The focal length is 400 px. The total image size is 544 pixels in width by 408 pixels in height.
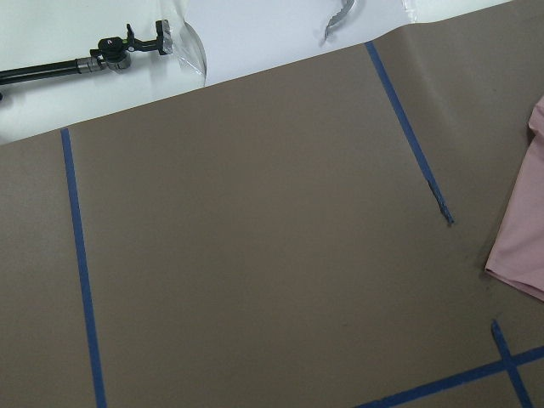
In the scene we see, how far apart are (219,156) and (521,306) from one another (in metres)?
0.366

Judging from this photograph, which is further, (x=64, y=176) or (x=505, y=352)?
(x=64, y=176)

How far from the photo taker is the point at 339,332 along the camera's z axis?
0.409 m

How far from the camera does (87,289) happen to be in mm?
434

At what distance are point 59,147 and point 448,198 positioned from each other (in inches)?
18.40

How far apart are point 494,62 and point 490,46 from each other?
2.4cm

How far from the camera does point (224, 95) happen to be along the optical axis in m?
0.498

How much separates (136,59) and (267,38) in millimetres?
213

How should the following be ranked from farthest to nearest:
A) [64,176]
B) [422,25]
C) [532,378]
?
[422,25], [64,176], [532,378]

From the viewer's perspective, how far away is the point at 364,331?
40.8 centimetres

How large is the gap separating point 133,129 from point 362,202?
292mm

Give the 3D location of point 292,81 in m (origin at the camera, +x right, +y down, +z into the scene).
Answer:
(0.026, -0.158, 0.500)

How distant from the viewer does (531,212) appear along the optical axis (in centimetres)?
43.5

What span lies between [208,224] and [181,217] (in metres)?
0.033

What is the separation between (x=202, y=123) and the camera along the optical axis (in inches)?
19.19

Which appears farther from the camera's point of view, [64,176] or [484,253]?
[64,176]

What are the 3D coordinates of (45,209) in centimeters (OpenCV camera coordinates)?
(-26.7, 0.4, 46.4)

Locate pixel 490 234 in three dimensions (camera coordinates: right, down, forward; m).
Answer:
(0.239, 0.030, 0.431)

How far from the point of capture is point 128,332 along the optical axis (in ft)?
1.374

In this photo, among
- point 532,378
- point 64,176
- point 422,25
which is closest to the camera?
point 532,378

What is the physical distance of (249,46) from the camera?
0.631 m

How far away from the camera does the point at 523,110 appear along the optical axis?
473mm
